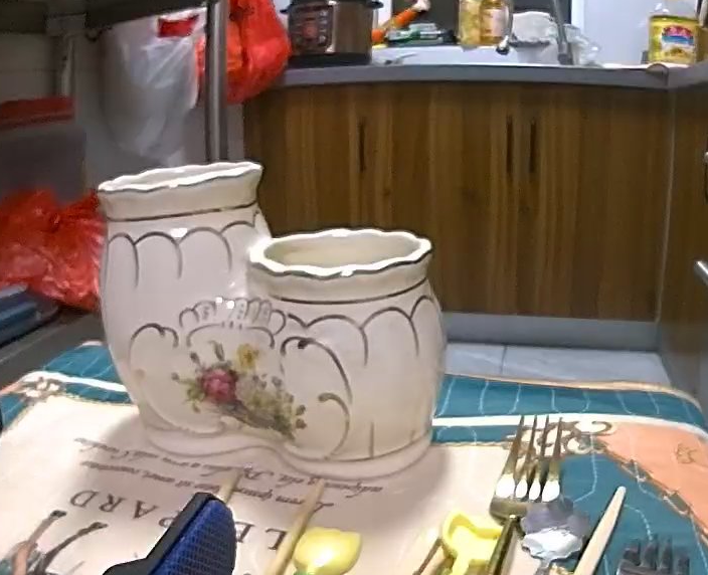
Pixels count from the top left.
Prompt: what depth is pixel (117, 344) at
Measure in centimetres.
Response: Maybe 28.2 cm.

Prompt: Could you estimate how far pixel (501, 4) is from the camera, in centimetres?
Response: It's 198.4 cm away.

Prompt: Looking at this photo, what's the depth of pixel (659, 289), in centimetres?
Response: I'd say 152.5 cm.

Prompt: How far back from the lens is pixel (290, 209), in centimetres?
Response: The camera is 178.3 cm from pixel (290, 209).

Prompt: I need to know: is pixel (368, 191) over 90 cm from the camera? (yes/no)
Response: yes

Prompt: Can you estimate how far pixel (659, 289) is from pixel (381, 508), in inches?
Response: ~59.6 in

